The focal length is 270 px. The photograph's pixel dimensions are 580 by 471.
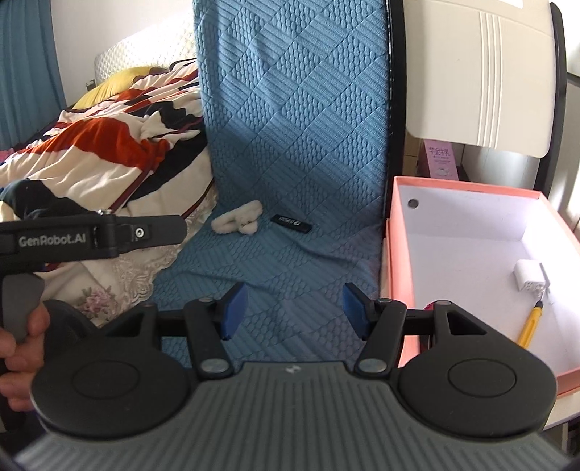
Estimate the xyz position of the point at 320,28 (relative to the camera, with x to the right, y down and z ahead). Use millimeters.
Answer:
(39, -297, 323)

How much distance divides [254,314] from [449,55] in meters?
0.48

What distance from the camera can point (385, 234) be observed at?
0.44 metres

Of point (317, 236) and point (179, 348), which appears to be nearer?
point (179, 348)

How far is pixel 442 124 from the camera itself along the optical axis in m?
0.34

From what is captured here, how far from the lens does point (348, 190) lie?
0.44 m

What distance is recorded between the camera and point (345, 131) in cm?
39.1

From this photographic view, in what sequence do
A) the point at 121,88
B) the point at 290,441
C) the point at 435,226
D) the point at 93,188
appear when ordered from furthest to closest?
the point at 121,88, the point at 435,226, the point at 93,188, the point at 290,441

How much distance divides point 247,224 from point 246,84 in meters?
0.26

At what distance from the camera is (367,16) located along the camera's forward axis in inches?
11.43

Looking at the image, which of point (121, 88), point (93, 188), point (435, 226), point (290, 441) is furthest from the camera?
point (121, 88)

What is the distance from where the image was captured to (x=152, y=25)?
43.90 inches

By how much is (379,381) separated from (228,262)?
441 millimetres

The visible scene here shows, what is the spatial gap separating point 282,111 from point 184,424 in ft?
1.41

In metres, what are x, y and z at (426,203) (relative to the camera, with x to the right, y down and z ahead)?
(0.216, -0.038, 0.404)

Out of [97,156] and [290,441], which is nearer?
[290,441]

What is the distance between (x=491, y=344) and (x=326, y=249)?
0.40m

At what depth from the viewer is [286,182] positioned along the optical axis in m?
0.47

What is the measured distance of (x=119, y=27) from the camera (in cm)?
115.0

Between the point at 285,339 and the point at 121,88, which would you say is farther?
the point at 121,88

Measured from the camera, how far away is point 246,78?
0.41 metres

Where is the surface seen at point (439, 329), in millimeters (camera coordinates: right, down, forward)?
(43, 31, 67)
